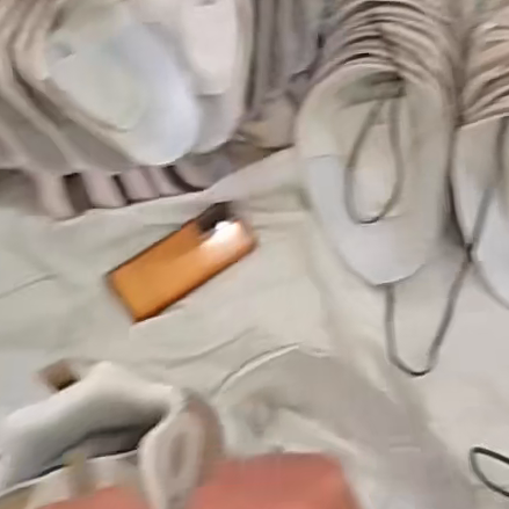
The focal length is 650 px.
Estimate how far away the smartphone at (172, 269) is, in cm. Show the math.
Edges: (120, 304), (243, 221)
Real size parallel to the image plane ≈ 17.6 cm
Apparent size = √((243 - 120)² + (304 - 221)²) = 148 px
Depth = focal length · real size / apparent size = 650 · 17.6 / 148 = 77.3 cm
